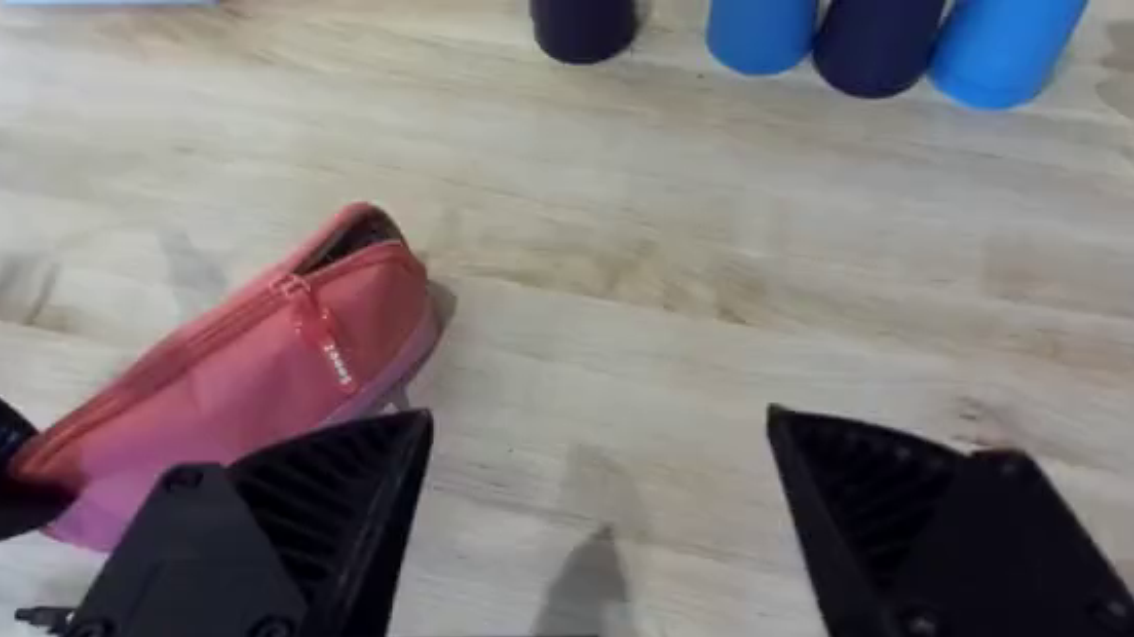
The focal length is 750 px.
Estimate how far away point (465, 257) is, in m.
0.474
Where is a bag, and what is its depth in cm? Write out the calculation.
Position in the image: (235, 381)
Edge pixels: (48, 535), (423, 265)
Apparent size = √((423 − 48)² + (535 − 265)²) = 462 px
True size ≈ 22.8 cm
Depth = focal length × true size ÷ apparent size = 750 × 22.8 ÷ 462 = 37.0 cm
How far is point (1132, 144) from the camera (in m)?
0.468
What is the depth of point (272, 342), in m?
0.370
